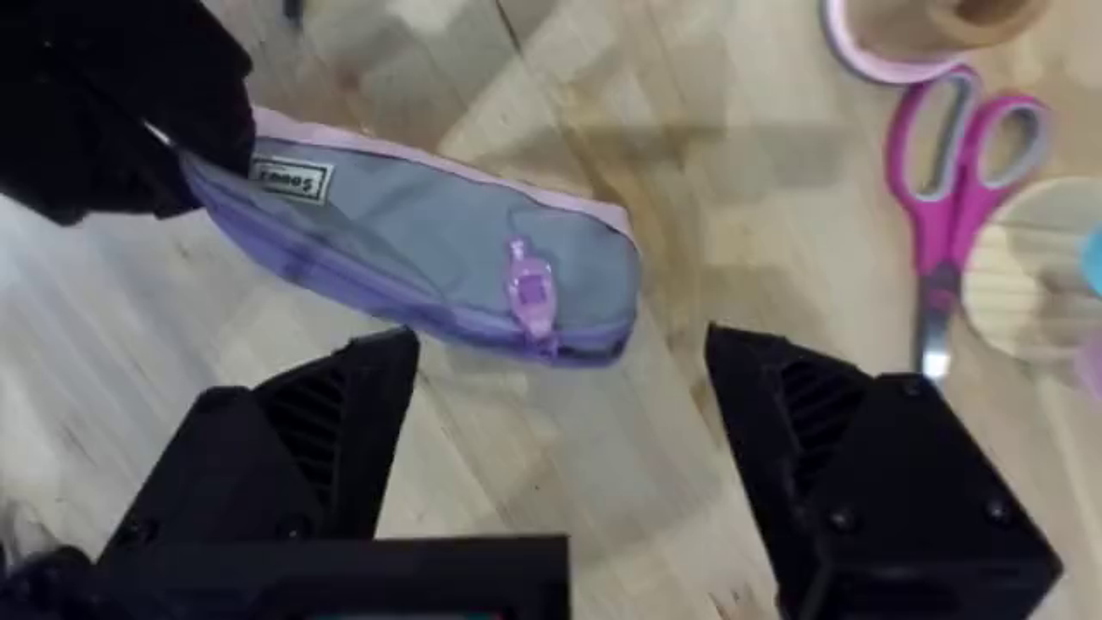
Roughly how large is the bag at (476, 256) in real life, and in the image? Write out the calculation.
Real span ≈ 18.4 cm
Edge pixels: (184, 174), (635, 301)
Apparent span = √((635 - 184)² + (301 - 174)²) = 469 px
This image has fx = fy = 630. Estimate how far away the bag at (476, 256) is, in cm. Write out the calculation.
Depth = focal length · real span / apparent span = 630 · 18.4 / 469 = 24.7 cm
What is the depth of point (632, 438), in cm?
37.3
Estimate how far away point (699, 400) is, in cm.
36.7
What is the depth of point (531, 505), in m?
0.385
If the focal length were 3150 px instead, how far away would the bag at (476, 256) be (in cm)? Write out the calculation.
Depth = focal length · real span / apparent span = 3150 · 18.4 / 469 = 123.6 cm
